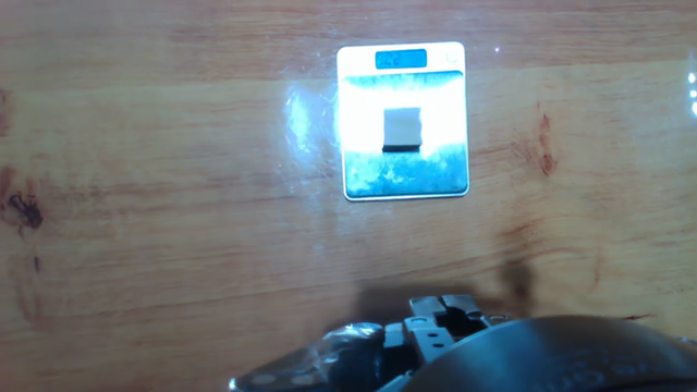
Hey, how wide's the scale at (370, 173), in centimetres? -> 10.8 centimetres
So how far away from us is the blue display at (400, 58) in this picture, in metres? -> The depth is 0.411 metres.
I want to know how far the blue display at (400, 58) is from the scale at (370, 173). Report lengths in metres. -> My estimate is 0.099 metres.
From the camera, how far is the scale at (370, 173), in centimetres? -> Maybe 40.9 centimetres.
